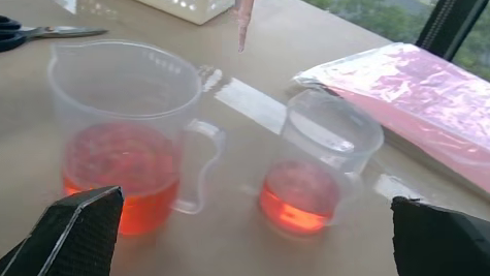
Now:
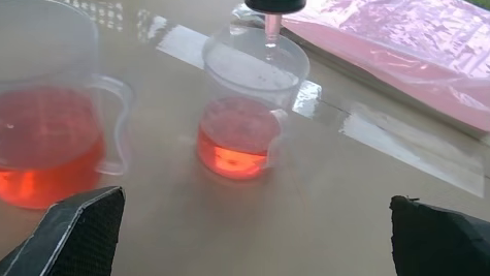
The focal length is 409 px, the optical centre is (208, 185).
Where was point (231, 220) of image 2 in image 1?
[290, 271]
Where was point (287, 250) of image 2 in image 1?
out of view
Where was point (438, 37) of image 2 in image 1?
[485, 124]
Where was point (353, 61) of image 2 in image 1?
[404, 136]
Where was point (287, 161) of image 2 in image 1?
[342, 222]
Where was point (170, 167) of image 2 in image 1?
[234, 213]
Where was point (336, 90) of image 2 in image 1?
[388, 161]
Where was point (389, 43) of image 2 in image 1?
[440, 124]
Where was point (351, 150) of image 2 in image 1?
hidden
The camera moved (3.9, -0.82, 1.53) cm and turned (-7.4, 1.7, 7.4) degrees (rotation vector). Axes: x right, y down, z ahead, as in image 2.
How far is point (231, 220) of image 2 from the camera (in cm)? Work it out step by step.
Same point in image 1: (290, 271)
Lens distortion: small
Without the rotation = (290, 271) rotated by (7.4, -1.7, -7.4) degrees = (283, 207)
Disparity in x = 283 - 231 = 52 px
Pixels from centre = 283 - 208 = 75 px
Depth = (focal length * move right - pixels from centre * move ahead) / disparity = (409 * 3.9 - 75 * 1.53) / 52 = (1595.1 - 114.75) / 52 = 1480.35 / 52 = 28.5 cm
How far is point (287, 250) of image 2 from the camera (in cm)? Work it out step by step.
Same point in image 1: out of view, so can't triangulate
Depth ≈ 26.4 cm
